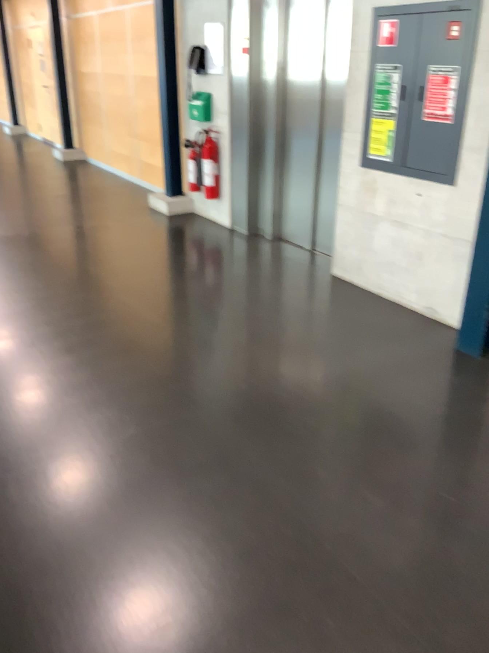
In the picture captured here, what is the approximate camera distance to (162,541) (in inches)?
78.6

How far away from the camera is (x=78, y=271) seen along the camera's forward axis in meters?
4.59

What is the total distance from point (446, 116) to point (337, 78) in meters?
1.39

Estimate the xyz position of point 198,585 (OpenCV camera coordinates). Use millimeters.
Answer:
(-145, 810, 1837)

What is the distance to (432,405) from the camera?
280cm

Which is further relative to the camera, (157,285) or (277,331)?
(157,285)

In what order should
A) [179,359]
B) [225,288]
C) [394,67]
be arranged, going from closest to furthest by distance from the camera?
[179,359] < [394,67] < [225,288]

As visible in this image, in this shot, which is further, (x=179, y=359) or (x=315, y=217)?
(x=315, y=217)

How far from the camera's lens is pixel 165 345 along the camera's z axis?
3.37 metres

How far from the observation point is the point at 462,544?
6.55 feet

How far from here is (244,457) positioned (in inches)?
95.6

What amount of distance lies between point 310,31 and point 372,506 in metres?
3.77

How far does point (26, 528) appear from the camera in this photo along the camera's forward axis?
6.73 feet

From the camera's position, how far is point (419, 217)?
3.64m

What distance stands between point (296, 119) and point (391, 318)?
6.93 ft

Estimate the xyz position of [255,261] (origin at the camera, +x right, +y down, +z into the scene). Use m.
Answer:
(0.09, -0.54, 4.82)

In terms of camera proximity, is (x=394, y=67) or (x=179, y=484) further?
(x=394, y=67)

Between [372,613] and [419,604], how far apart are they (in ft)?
0.49

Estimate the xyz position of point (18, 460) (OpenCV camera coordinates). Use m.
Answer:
(-0.93, 0.55, 2.39)

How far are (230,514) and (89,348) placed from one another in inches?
62.3

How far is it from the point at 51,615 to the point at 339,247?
327 cm

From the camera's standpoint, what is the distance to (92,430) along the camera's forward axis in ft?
8.51

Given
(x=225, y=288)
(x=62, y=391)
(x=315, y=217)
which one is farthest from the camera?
(x=315, y=217)
